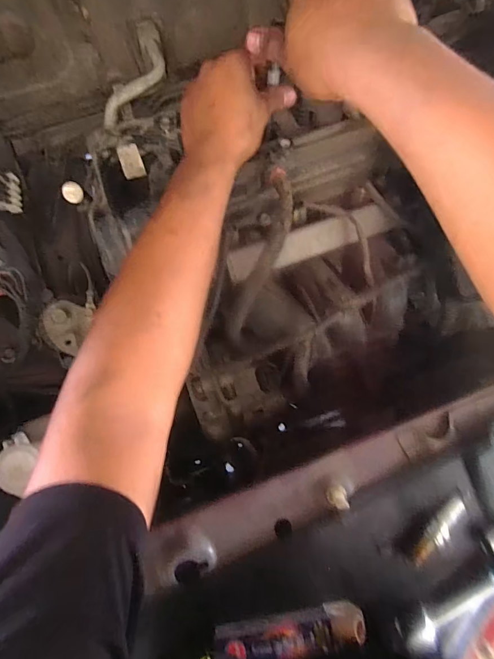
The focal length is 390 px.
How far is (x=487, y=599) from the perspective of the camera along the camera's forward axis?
31.7 centimetres

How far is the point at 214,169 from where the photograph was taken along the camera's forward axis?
13.42 inches

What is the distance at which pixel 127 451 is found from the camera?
258mm

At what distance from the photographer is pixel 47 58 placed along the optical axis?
1.742ft

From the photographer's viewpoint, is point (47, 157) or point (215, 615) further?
point (47, 157)

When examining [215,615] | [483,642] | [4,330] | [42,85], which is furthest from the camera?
[42,85]

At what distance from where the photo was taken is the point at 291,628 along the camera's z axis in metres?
0.302

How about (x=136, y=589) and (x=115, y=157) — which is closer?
(x=136, y=589)

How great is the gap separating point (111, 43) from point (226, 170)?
332mm

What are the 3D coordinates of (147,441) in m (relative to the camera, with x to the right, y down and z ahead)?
(-0.071, 0.080, 0.273)

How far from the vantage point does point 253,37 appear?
1.101 ft

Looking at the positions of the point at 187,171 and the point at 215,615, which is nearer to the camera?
the point at 187,171

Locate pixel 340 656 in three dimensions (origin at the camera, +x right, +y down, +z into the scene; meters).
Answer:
(0.074, 0.258, 0.297)

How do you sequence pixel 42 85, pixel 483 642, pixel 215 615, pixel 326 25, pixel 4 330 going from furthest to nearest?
1. pixel 42 85
2. pixel 4 330
3. pixel 215 615
4. pixel 483 642
5. pixel 326 25

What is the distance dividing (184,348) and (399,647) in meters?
0.292

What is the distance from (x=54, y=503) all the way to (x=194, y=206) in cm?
24.1

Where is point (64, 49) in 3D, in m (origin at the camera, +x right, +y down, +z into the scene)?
(-0.242, -0.370, 0.526)

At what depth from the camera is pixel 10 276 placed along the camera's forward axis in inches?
17.18

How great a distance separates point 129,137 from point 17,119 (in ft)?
0.809

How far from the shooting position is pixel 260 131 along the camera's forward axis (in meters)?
0.380

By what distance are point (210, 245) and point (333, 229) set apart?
6.25 inches

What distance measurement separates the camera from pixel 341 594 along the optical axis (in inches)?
12.86

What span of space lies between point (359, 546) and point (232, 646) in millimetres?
132
